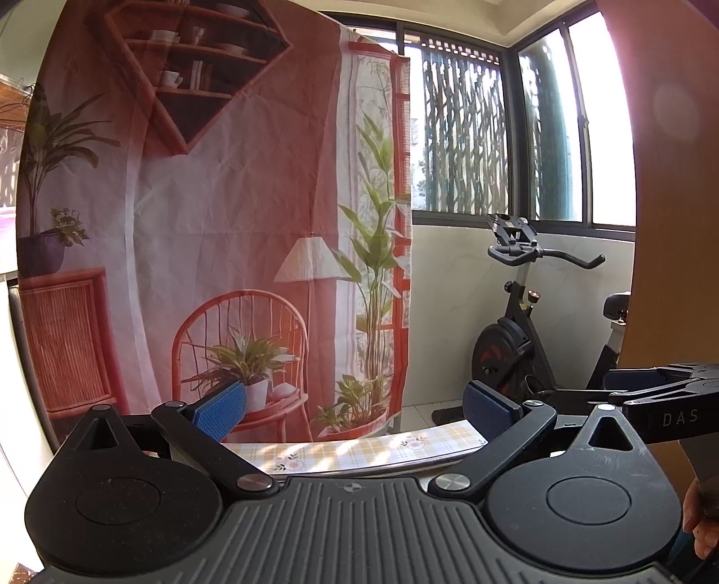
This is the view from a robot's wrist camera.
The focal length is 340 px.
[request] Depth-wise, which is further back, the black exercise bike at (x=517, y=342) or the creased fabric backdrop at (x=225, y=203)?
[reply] The black exercise bike is farther.
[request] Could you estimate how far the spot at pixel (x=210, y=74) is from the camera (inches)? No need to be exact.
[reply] Its depth is about 24 inches.
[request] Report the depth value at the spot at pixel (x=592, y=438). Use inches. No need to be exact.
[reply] 3 inches, roughly.
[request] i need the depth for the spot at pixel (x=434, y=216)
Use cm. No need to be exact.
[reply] 166 centimeters, roughly.
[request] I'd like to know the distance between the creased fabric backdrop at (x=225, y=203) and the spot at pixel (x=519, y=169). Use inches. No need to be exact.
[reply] Looks like 66 inches.
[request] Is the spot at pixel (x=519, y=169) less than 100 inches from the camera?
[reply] yes
